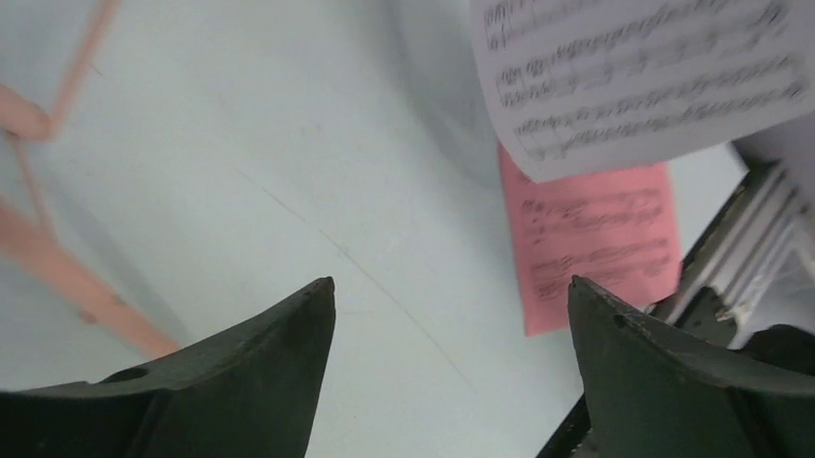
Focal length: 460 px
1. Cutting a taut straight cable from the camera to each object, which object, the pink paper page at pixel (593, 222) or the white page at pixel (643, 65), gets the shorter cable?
the white page
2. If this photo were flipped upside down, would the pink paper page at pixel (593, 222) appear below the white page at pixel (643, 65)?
no
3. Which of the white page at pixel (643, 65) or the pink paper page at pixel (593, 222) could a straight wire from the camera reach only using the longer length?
the pink paper page
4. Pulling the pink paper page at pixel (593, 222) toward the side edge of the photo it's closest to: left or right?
right
